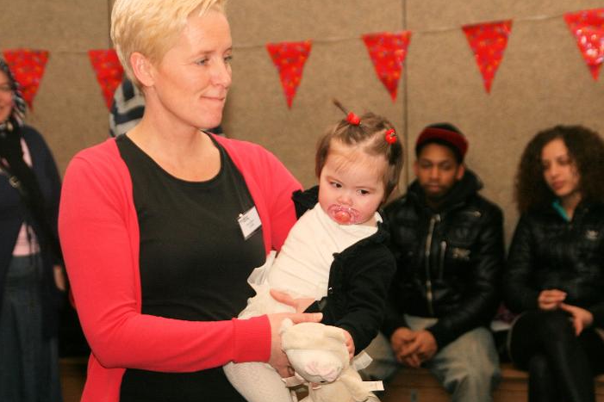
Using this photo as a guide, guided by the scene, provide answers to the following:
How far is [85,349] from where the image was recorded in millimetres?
4497

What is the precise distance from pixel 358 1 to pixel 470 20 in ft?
2.38

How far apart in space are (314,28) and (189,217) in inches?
147

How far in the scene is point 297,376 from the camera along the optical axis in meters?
1.65

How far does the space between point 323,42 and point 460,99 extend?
961 mm

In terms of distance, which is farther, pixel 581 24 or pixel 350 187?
pixel 581 24

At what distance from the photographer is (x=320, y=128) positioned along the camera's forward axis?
17.0ft

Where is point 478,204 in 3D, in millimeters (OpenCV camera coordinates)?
(932, 18, 4193)

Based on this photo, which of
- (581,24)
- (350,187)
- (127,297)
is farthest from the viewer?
(581,24)

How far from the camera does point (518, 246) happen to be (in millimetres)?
4100

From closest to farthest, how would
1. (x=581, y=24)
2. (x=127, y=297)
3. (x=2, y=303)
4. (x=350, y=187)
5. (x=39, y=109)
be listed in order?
1. (x=127, y=297)
2. (x=350, y=187)
3. (x=2, y=303)
4. (x=581, y=24)
5. (x=39, y=109)

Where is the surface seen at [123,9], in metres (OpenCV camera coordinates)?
(-0.35, -0.38, 1.58)

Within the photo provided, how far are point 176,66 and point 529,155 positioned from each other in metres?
3.04

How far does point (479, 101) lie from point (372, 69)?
70 cm

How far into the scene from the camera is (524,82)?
472 cm

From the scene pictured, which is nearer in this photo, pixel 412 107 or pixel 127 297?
pixel 127 297

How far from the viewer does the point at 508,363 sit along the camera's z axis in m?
4.04

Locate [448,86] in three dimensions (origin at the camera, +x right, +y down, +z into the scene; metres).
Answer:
(0.90, -0.70, 4.87)

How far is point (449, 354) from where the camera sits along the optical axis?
3.88 metres

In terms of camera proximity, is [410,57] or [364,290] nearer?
[364,290]

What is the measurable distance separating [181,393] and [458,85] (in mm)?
3611

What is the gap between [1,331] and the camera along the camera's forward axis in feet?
12.4

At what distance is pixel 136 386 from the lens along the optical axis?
163cm
